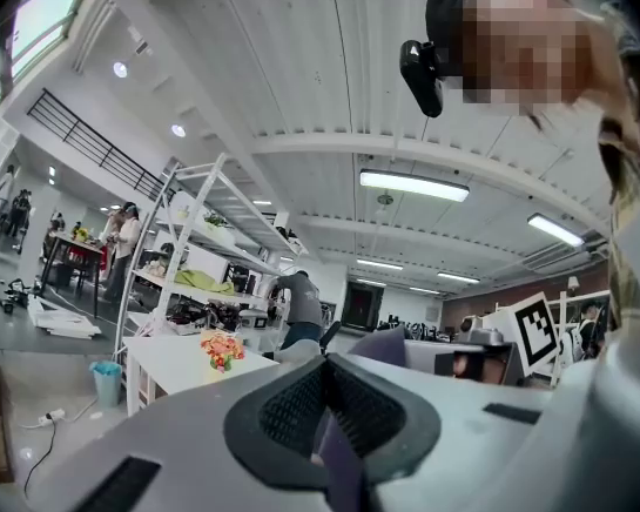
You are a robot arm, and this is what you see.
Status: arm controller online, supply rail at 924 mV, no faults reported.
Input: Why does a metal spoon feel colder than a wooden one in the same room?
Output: Metal conducts heat away from your hand faster than wood does.
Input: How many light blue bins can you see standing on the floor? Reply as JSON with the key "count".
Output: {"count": 1}
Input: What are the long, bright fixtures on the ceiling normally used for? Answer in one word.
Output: Lighting
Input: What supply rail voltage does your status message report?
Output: The supply rail is reported at 924 mV.
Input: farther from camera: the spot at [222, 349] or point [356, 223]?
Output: point [356, 223]
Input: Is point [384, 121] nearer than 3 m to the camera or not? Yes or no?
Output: yes
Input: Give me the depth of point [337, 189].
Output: 2.74 m
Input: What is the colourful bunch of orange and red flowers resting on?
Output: A white table.
